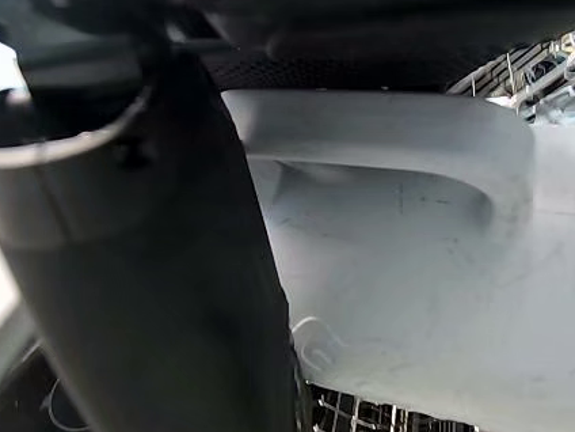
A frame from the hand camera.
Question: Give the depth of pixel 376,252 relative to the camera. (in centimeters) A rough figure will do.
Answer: Pixel 376,252 sits about 9 cm away.

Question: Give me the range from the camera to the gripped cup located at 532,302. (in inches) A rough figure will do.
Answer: 3 in, roughly.

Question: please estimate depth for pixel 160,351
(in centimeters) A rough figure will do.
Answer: I'd say 6 cm.

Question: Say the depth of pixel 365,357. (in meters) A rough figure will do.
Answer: 0.08 m.

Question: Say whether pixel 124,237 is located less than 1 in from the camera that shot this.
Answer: no

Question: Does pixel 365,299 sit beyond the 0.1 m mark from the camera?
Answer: no

